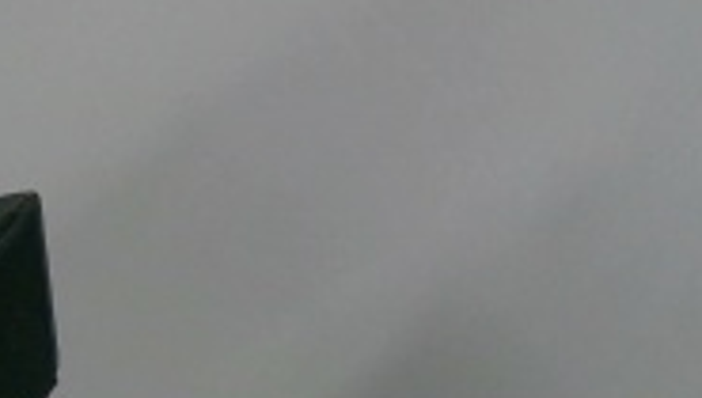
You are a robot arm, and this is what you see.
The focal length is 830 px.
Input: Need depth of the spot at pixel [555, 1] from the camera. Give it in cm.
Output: 18.5
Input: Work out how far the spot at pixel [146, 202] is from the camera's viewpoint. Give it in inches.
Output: 7.1
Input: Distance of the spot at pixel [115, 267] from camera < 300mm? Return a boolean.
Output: true
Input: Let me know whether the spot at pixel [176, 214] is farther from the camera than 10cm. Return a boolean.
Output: true
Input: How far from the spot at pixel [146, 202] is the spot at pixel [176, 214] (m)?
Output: 0.008
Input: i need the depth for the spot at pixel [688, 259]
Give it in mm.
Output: 154
